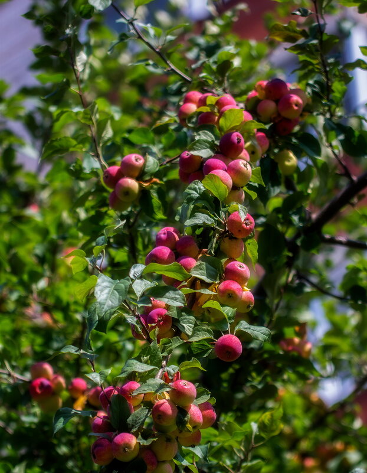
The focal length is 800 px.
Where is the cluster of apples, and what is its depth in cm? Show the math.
Pixel: (156, 426)
Opposite edges: (92, 445), (212, 406)
Size in pixels = sqrt((212 - 92)^2 + (445 - 406)^2) = 126 px
Physical size: about 16.4 cm
Depth = focal length * physical size / size in pixels = 800 * 16.4 / 126 = 104.1 cm
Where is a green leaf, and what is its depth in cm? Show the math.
Pixel: (168, 270)
Opposite edges: (146, 267), (189, 274)
Size in pixels = sqrt((189 - 146)^2 + (274 - 267)^2) = 44 px
Physical size: about 5.8 cm
Depth = focal length * physical size / size in pixels = 800 * 5.8 / 44 = 105.5 cm
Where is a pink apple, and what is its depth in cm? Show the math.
Pixel: (102, 452)
Opposite edges: (101, 439), (102, 465)
Size in pixels = sqrt((102 - 101)^2 + (465 - 439)^2) = 26 px
Physical size: about 3.4 cm
Depth = focal length * physical size / size in pixels = 800 * 3.4 / 26 = 104.6 cm
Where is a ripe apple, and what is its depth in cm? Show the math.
Pixel: (125, 447)
Opposite edges: (123, 432), (127, 461)
Size in pixels = sqrt((127 - 123)^2 + (461 - 432)^2) = 29 px
Physical size: about 3.7 cm
Depth = focal length * physical size / size in pixels = 800 * 3.7 / 29 = 102.1 cm
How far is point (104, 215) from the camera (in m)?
1.383
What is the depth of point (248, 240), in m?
1.156
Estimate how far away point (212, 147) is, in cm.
123.0
